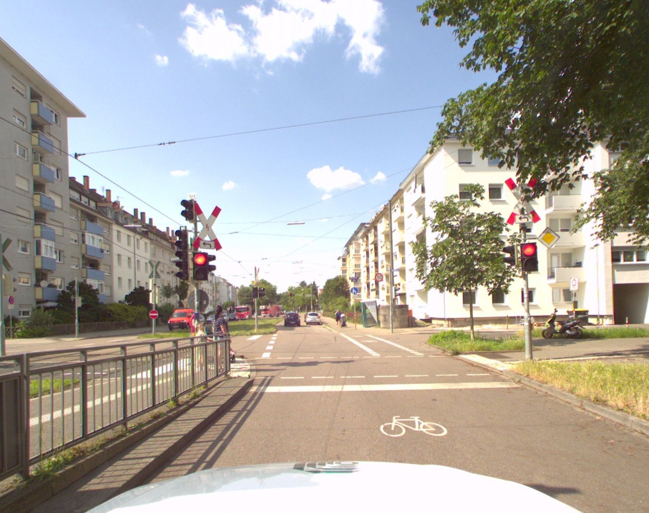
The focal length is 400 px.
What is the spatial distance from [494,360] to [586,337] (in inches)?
372

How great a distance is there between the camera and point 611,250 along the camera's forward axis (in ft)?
97.0

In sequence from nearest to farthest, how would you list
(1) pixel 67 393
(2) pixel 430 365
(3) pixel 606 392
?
(1) pixel 67 393 < (3) pixel 606 392 < (2) pixel 430 365

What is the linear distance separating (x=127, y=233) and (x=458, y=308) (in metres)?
48.3

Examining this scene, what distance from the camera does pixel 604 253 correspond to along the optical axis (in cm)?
2974

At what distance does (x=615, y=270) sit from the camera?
29.5 meters

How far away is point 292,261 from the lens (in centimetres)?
5489

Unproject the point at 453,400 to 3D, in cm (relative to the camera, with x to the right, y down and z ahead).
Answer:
(204, 227, 613)

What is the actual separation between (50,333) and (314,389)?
101ft

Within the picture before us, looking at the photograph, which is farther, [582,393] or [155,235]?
[155,235]

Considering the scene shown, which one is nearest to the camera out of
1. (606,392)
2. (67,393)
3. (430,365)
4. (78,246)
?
(67,393)

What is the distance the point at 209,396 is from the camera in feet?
20.7

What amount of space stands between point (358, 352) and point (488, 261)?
19.2 ft

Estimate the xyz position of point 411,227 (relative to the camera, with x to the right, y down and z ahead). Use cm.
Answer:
(857, -269, 4010)

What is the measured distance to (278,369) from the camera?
9.93 meters

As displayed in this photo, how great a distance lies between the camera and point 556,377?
22.7ft

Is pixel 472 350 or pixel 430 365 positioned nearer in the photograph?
pixel 430 365

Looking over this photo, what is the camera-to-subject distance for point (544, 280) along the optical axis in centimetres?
3203

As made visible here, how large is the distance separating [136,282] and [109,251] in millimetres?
8503

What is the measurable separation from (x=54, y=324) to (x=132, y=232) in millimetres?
30422

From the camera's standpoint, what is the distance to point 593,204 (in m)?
14.2

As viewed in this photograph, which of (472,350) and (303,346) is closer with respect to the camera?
(472,350)

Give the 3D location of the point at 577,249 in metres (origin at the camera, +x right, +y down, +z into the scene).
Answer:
(20.29, -0.43, 32.58)
